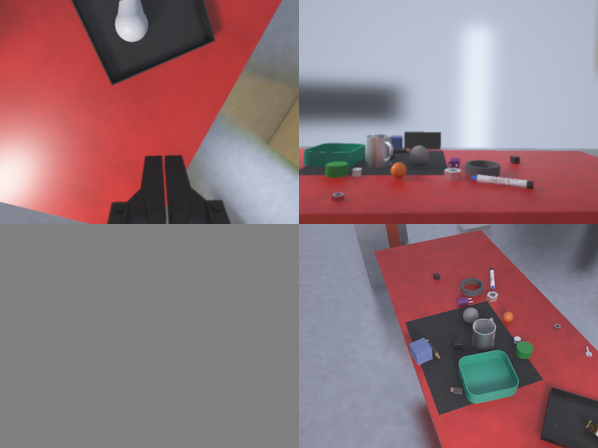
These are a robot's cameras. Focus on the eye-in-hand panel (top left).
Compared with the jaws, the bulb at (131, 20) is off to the left.
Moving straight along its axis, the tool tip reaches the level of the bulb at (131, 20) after 19.5 cm.
